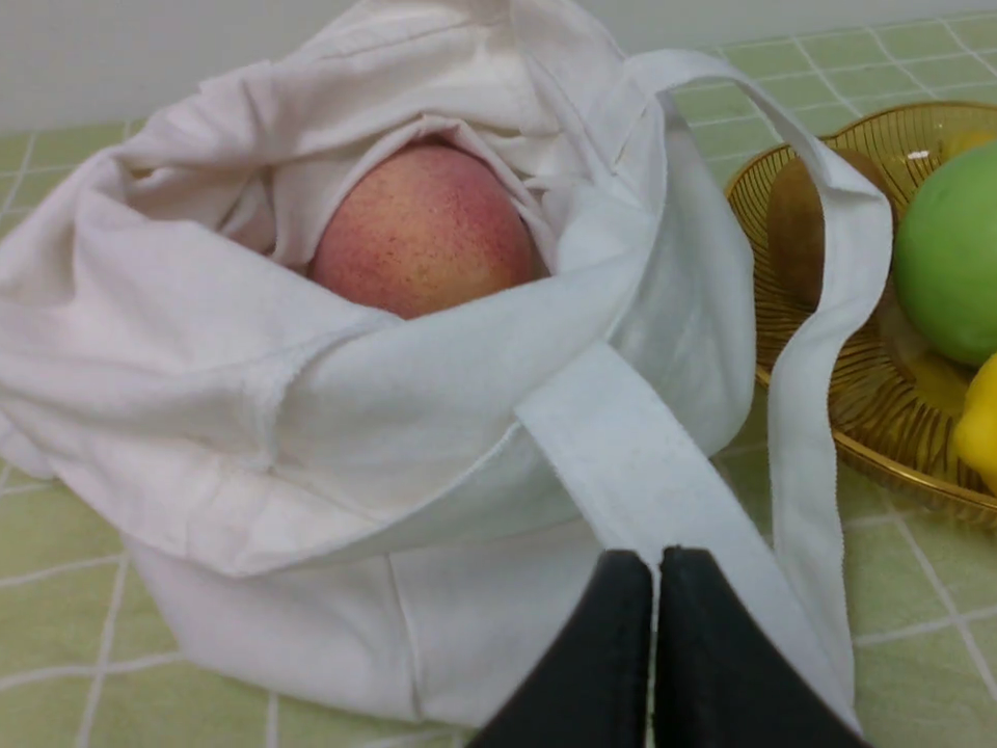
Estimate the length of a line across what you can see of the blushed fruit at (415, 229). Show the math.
True span ≈ 7.2 cm
Endpoints: (310, 265), (509, 199)
Span in the image = √((509 - 310)² + (265 - 199)²) = 210 px
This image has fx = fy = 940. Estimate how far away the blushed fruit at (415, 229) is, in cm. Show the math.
Depth = focal length × true span / span in the image = 940 × 7.2 / 210 = 32.2 cm
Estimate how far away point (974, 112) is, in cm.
41.9
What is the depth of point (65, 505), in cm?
30.8
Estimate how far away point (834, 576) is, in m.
0.259
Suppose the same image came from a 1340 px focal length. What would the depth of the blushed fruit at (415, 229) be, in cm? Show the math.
Depth = focal length × true span / span in the image = 1340 × 7.2 / 210 = 45.9 cm
